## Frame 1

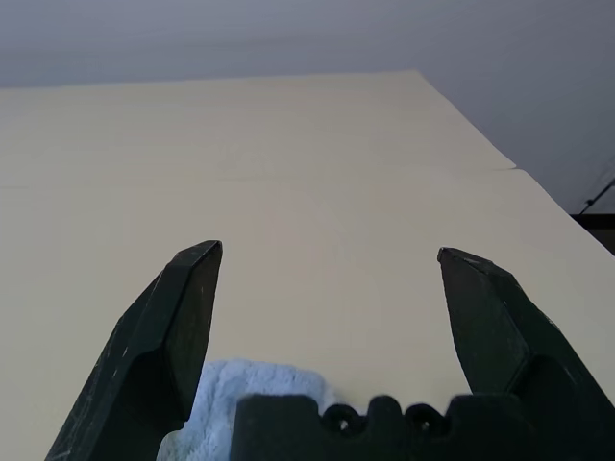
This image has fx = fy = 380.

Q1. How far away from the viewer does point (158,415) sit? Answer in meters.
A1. ~0.077 meters

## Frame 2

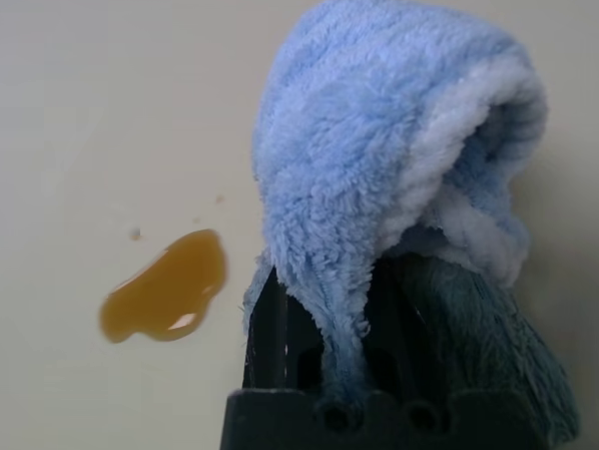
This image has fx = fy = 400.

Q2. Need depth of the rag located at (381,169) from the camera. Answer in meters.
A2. ~0.073 meters

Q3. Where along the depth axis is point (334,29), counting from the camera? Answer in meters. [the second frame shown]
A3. ~0.084 meters

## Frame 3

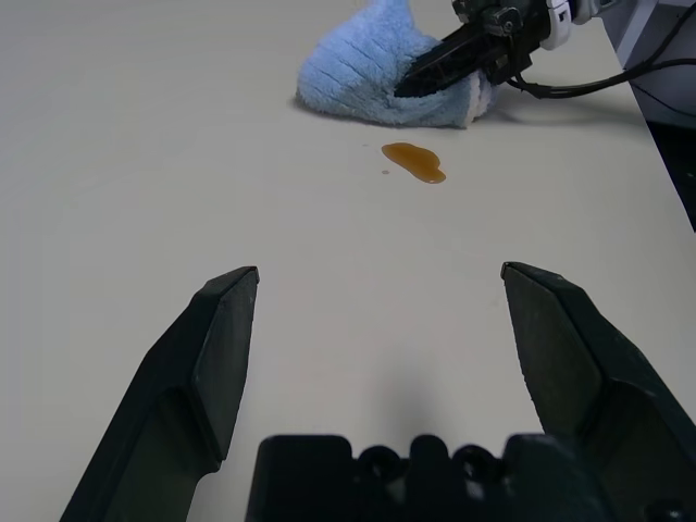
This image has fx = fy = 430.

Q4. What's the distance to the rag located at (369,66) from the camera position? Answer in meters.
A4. ~0.337 meters

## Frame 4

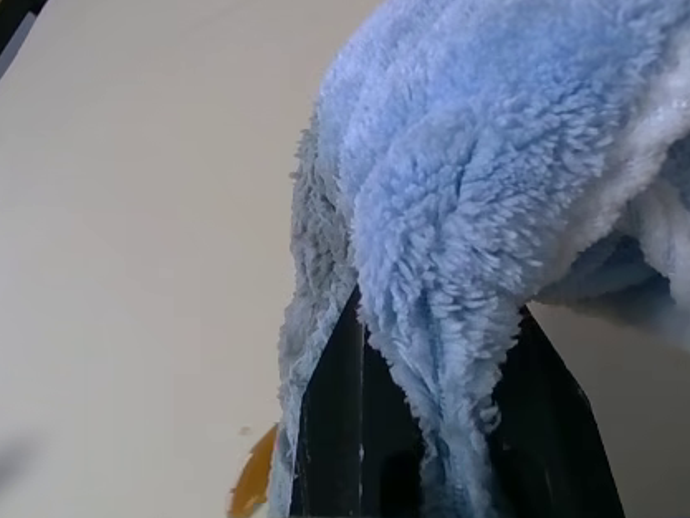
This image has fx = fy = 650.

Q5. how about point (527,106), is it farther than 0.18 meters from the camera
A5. no

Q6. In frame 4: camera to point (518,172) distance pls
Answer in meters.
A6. ~0.074 meters

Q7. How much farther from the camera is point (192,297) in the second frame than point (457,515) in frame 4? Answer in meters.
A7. 0.062 meters

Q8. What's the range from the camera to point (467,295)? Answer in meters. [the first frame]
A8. ~0.103 meters

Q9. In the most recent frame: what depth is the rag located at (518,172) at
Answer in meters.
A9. ~0.074 meters

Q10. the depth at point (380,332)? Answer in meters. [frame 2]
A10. ~0.080 meters

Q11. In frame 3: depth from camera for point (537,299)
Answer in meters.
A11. ~0.105 meters

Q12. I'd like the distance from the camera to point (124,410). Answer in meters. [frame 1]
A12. ~0.065 meters

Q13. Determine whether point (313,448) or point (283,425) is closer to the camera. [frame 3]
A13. point (313,448)

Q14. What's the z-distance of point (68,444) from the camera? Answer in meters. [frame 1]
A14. ~0.057 meters

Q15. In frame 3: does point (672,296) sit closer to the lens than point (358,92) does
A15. yes

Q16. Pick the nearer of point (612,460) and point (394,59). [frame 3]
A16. point (612,460)

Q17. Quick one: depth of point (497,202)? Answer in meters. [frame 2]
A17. ~0.097 meters

